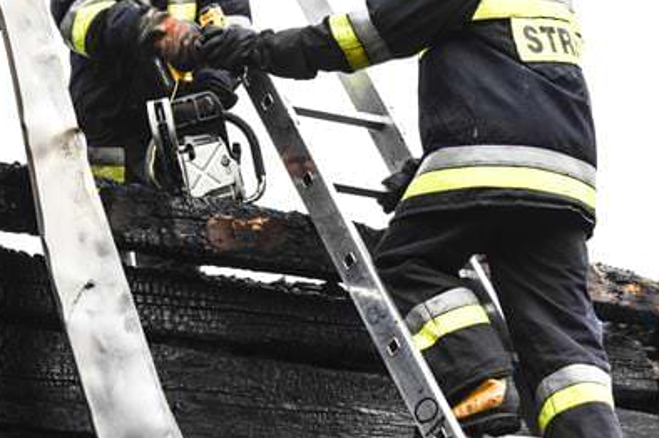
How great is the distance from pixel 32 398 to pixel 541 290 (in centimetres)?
127

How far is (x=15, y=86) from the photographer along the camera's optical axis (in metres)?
4.21

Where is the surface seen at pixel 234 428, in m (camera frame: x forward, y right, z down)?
(4.79, -0.24, 0.53)

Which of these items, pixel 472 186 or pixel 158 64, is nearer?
pixel 472 186

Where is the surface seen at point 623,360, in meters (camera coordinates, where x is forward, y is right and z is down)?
(5.89, 0.90, 0.43)

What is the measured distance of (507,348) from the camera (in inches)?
211

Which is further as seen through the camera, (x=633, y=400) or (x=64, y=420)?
(x=633, y=400)

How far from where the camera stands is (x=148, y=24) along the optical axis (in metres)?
5.17

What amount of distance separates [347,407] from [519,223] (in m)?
0.74

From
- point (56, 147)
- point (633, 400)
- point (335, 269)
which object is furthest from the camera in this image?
point (633, 400)

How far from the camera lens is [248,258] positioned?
4860 millimetres

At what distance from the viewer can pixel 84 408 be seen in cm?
451

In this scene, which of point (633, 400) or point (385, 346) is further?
point (633, 400)

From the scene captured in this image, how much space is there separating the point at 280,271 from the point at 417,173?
47cm

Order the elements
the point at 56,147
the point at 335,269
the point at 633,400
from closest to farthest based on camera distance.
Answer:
the point at 56,147
the point at 335,269
the point at 633,400

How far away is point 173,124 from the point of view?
17.2ft

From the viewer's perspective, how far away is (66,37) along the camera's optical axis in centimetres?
551

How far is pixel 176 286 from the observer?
4777mm

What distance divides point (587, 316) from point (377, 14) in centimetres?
92

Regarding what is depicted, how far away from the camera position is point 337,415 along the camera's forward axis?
503 cm

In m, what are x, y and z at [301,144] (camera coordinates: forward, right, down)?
(5.01, -0.07, -0.20)

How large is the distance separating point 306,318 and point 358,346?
0.62ft

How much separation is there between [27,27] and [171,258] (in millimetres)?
799
